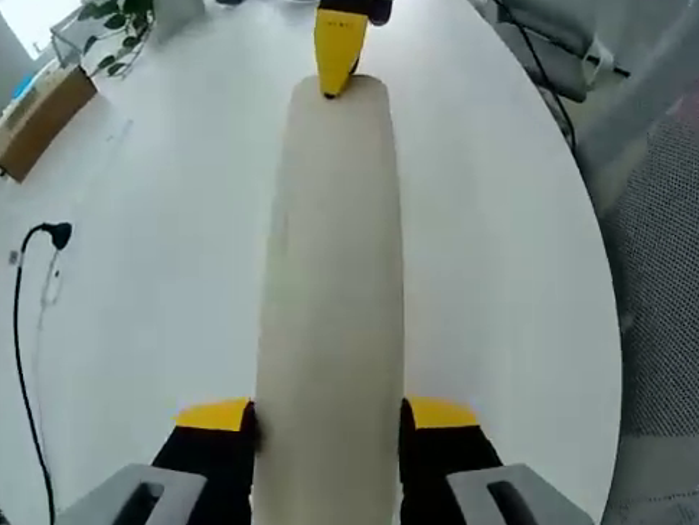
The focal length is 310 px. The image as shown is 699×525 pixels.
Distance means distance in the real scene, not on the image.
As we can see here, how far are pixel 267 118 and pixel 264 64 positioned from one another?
132 mm

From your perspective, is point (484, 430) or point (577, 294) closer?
point (484, 430)

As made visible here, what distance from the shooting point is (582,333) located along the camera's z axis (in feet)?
0.581

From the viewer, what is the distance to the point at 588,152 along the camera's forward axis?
0.233 m

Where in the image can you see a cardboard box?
[39, 121]

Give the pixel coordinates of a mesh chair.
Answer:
(695, 273)

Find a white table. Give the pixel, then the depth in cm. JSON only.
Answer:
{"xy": [176, 273], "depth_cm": 22.6}

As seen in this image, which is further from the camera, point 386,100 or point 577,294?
point 577,294

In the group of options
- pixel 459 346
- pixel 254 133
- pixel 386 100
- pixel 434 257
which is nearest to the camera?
pixel 386 100

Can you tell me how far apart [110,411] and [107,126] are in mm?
440

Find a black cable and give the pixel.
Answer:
(19, 346)

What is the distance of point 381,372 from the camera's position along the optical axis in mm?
99

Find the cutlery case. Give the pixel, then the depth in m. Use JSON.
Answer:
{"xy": [330, 316], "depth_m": 0.103}

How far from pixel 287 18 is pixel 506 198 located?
48.6cm

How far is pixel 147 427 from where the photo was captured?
0.177 m

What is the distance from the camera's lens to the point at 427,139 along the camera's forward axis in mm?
255

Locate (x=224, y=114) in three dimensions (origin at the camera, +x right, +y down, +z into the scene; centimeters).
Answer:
(-14.3, -17.0, 30.1)

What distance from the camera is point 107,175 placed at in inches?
11.60

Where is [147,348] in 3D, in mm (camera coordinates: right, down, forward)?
(-164, 71, 203)

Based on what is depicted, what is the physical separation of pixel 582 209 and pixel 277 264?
26.6 centimetres

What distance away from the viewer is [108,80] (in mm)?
451

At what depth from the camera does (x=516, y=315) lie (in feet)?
0.622
